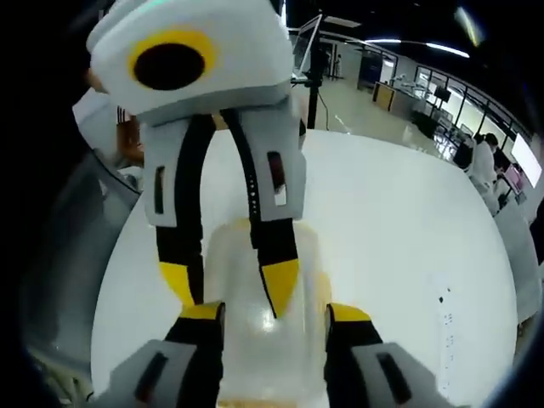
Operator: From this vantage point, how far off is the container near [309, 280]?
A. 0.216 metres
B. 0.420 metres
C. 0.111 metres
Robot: A
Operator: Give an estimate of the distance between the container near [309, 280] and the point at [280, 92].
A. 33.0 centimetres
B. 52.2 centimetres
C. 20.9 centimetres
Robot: C
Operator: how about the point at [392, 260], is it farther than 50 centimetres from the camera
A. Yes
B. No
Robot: B
